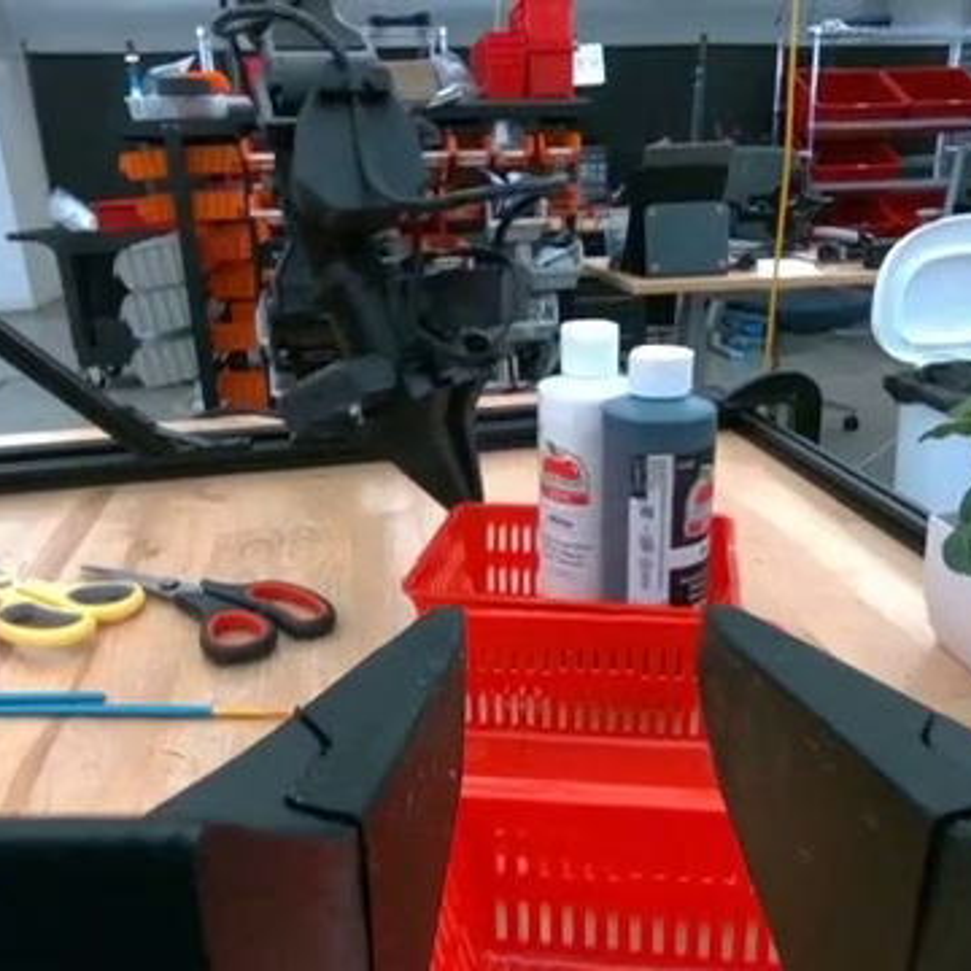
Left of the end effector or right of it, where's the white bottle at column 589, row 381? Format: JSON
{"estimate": "right"}

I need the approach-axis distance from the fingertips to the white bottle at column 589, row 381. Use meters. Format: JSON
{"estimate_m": 0.299}

